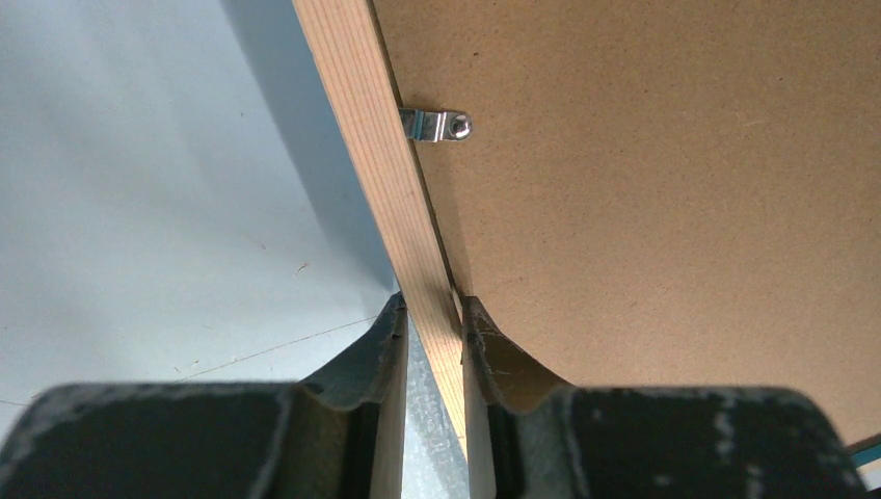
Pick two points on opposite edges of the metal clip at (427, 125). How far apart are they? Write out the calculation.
True size ≈ 2.1 cm
Opposite edges: (402, 124), (473, 129)
Size in the image = √((473 − 402)² + (129 − 124)²) = 71 px
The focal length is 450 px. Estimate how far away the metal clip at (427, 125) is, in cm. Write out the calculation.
Distance = focal length × true size / size in the image = 450 × 2.1 / 71 = 13.3 cm
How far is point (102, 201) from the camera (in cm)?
11.9
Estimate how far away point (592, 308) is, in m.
0.177
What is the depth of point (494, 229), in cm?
14.9
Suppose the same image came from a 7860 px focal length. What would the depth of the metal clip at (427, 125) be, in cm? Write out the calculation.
Distance = focal length × true size / size in the image = 7860 × 2.1 / 71 = 232.5 cm
